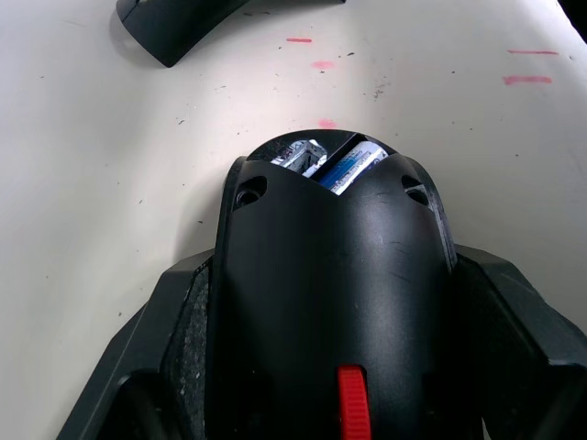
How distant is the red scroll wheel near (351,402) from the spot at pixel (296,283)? It comes to 2.5 cm.
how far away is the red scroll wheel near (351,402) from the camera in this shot Its depth is about 6.3 cm.
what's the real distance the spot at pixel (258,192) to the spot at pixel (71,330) They're about 6.0 cm apart.
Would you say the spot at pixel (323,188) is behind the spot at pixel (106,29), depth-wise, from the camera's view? No.
